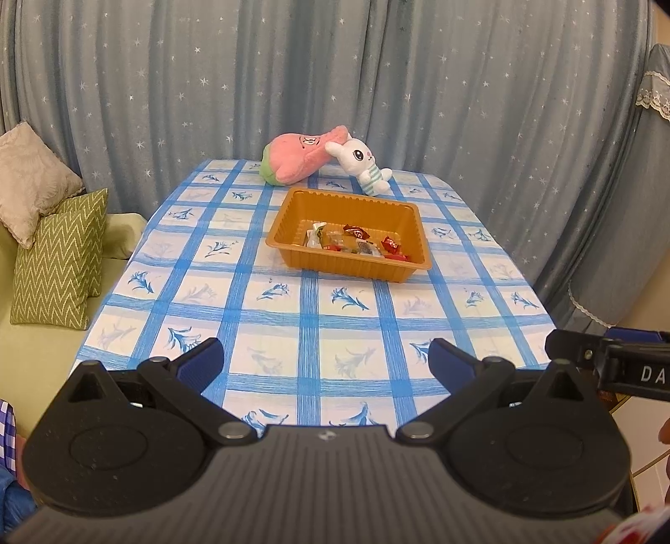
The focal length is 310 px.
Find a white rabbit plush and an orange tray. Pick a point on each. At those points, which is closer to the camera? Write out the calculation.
White rabbit plush: pixel (354, 155), depth ≈ 73.8 cm
Orange tray: pixel (396, 219), depth ≈ 65.3 cm
Comparison: 65.3 < 73.8
Closer to the camera: orange tray
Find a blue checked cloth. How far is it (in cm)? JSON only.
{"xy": [317, 348], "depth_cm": 42.0}
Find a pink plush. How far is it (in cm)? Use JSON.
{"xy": [292, 157], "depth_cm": 74.2}
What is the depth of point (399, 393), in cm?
37.1
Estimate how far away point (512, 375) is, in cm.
8.0
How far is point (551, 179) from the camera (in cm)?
104.6
